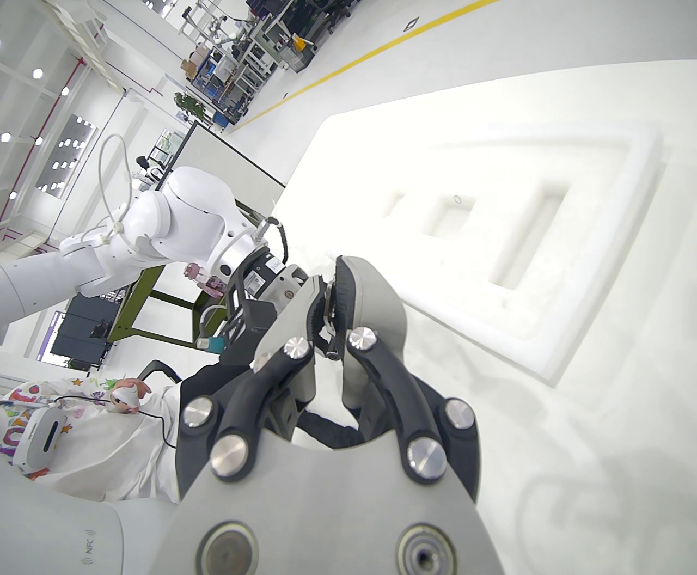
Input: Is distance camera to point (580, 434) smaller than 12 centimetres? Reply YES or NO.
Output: NO
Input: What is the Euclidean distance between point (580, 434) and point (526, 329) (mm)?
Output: Around 84 millimetres, point to point.
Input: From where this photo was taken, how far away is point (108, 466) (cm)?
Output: About 62.2 centimetres.
